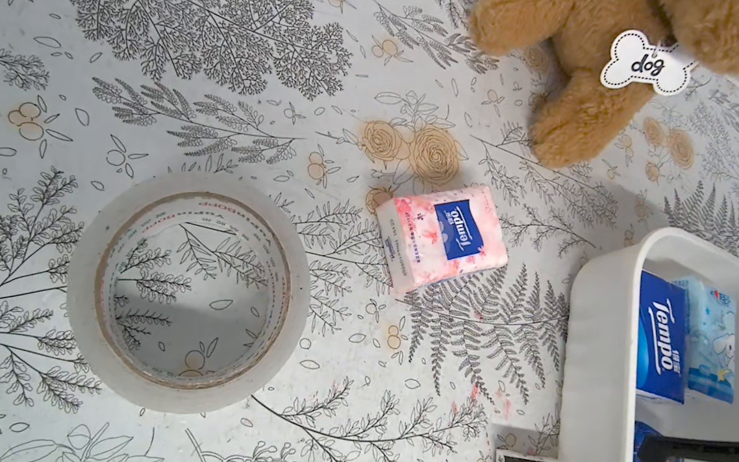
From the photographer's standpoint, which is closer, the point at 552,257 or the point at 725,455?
the point at 725,455

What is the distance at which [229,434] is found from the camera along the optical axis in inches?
8.73

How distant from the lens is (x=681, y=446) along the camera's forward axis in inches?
9.84

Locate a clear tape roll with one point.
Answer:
[184, 296]

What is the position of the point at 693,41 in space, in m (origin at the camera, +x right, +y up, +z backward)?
(0.176, 0.096, -0.243)

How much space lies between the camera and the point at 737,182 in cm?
46.9

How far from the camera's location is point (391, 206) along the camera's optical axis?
0.262 meters

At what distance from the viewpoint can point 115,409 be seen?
8.04 inches

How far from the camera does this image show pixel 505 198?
33.0 centimetres

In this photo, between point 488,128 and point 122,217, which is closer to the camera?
point 122,217

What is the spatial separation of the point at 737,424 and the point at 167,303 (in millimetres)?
400

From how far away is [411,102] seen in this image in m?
0.311

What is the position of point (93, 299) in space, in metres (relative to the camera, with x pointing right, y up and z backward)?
(-0.109, -0.026, -0.173)

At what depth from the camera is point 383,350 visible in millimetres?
266

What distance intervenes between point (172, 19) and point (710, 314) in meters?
0.384

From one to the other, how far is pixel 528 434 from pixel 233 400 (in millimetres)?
211

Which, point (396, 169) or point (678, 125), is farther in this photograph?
point (678, 125)
